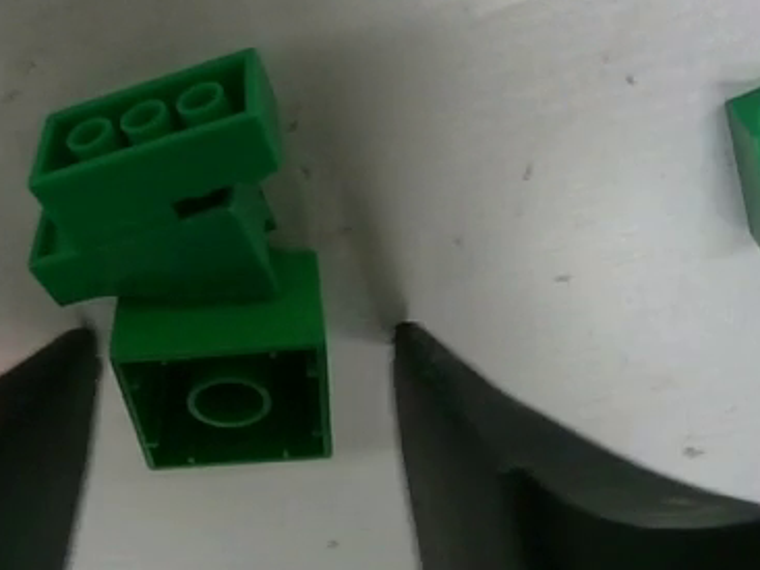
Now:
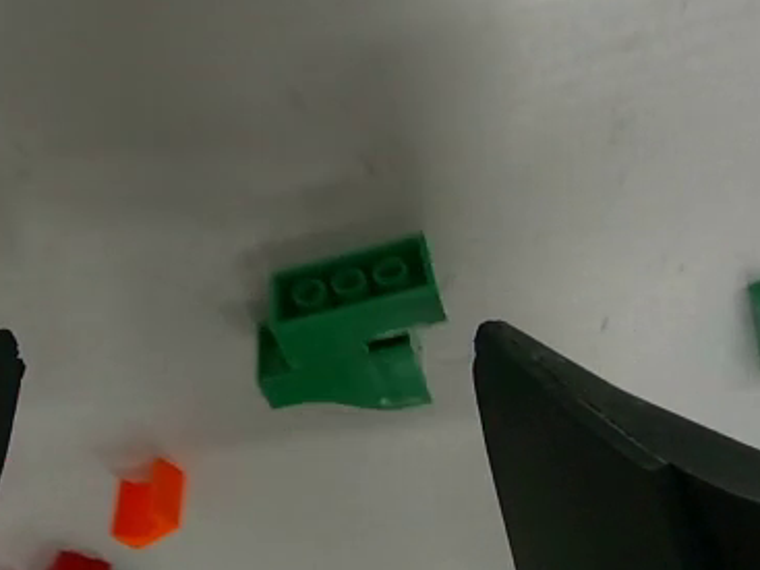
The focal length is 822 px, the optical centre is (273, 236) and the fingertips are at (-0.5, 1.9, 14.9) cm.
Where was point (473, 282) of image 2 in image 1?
[326, 114]
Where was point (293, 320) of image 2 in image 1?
[63, 172]
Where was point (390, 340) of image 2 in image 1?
[205, 201]
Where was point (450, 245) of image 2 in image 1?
[292, 58]
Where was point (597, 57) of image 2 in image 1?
out of view
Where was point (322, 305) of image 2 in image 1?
[104, 150]
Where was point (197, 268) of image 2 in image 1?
out of view
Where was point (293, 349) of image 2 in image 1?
[66, 215]
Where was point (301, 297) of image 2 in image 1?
[78, 141]
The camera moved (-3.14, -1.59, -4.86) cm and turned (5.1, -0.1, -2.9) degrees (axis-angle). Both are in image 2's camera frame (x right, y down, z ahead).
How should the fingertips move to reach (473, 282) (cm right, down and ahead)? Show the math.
In image 1: (326, 114)
Lens distortion: small
With the camera's turn undone = (326, 114) rotated by (-5.1, 0.1, 2.9) degrees = (331, 191)
Shift in x = 331 - 473 = -142 px
Pixels from centre = 331 - 273 = 58 px
Depth = (focal length * move right - pixels from centre * move ahead) / shift = (822 * (-3.14) - 58 * (-4.86)) / (-142) = (-2581.08 - (-281.88)) / (-142) = -2299.2 / (-142) = 16.2 cm
Right of the camera = (x - centre x) * depth / focal length = (473 - 273) * 16.2 / 822 = 3.9 cm
Down from the camera = (y - centre y) * depth / focal length = (282 - 236) * 16.2 / 822 = 0.9 cm
From the fingertips = (right, down, depth) - fingertips = (3.9, 0.9, 16.2) - (-0.5, 1.9, 14.9) = (4.4, -1.0, 1.3) cm
Would the fingertips close on that exact spot? no
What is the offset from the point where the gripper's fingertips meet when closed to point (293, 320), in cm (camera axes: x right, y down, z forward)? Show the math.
In image 1: (63, 172)
Lens distortion: small
With the camera's turn undone = (63, 172) rotated by (-5.1, 0.1, 2.9) degrees = (67, 235)
Shift in x = 67 - 293 = -226 px
Pixels from centre = 67 - 273 = -206 px
Depth = (focal length * move right - pixels from centre * move ahead) / shift = (822 * (-3.14) - (-206) * (-4.86)) / (-226) = (-2581.08 - 1001.16) / (-226) = -3582.24 / (-226) = 15.9 cm
Right of the camera = (x - centre x) * depth / focal length = (293 - 273) * 15.9 / 822 = 0.4 cm
Down from the camera = (y - centre y) * depth / focal length = (320 - 236) * 15.9 / 822 = 1.6 cm
From the fingertips = (right, down, depth) - fingertips = (0.4, 1.6, 15.9) - (-0.5, 1.9, 14.9) = (0.9, -0.3, 1.0) cm
Would the fingertips close on that exact spot? maybe
